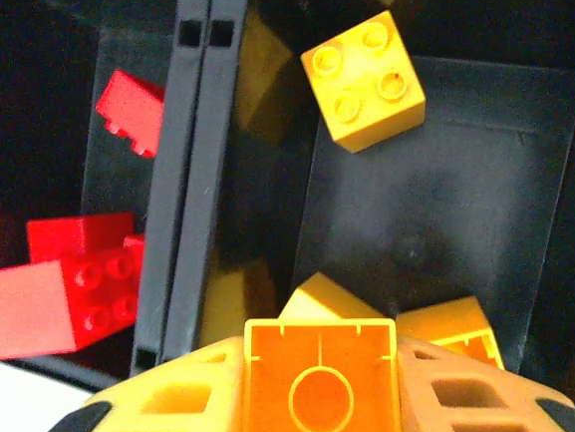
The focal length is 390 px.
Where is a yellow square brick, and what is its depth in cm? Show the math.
Location: (364, 66)
Edges: (318, 104), (411, 64)
Apparent size = √((411 - 318)² + (104 - 64)²) = 101 px
Actual size ≈ 3.3 cm
Depth = focal length × actual size / apparent size = 390 × 3.3 / 101 = 12.7 cm
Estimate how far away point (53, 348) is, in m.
0.14
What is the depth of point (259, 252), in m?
0.14
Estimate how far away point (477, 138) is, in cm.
15.5
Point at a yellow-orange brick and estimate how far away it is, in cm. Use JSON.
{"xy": [319, 365], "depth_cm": 7.5}
